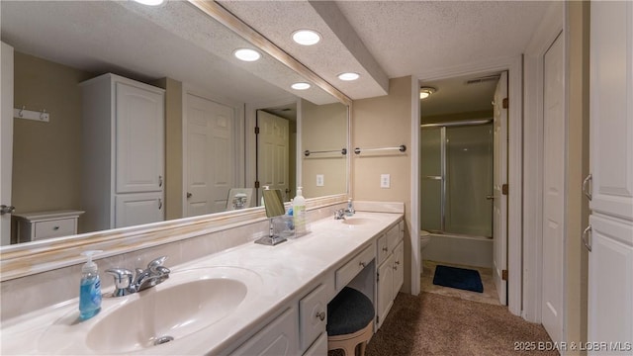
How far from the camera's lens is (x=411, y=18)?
1498mm

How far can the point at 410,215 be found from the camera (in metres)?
2.35

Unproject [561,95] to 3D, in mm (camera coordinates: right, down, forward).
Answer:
(1388, -468, 1469)

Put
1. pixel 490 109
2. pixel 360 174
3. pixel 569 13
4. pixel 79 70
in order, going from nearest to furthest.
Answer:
1. pixel 79 70
2. pixel 569 13
3. pixel 360 174
4. pixel 490 109

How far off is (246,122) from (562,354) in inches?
82.0

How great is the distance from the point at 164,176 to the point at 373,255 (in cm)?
120

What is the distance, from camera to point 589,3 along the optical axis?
1.08m

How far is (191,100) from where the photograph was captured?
44.4 inches

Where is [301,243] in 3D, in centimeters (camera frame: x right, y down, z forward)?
(-8, 35, 136)

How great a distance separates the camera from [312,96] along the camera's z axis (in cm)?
203

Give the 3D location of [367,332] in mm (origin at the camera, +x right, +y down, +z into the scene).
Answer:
(242, 736, 1231)

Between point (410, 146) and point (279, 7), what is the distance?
1626mm

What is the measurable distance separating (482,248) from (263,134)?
297cm

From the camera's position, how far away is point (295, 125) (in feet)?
6.26

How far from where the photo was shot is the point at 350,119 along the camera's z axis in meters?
2.55

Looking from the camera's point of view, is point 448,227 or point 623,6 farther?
point 448,227

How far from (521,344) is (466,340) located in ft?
1.11

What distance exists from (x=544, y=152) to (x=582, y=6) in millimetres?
1010

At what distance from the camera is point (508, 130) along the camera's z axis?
2041mm

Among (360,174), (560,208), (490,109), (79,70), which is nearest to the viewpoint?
(79,70)

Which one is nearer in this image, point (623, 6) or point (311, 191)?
point (623, 6)

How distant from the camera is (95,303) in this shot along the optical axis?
664 mm

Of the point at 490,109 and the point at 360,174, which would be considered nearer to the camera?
the point at 360,174
